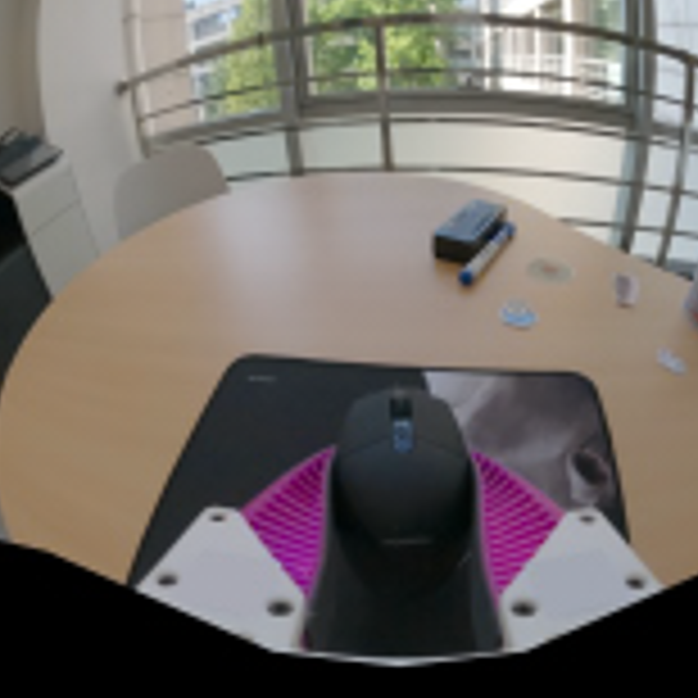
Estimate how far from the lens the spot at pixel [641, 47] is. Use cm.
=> ~84 centimetres.
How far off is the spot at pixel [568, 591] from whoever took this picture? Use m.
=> ~0.07 metres.
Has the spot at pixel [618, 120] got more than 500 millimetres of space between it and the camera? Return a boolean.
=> True
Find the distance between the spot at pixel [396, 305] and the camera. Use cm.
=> ~38 centimetres.
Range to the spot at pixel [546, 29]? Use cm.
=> ~95 centimetres.
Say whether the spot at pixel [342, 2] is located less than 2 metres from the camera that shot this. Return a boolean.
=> True
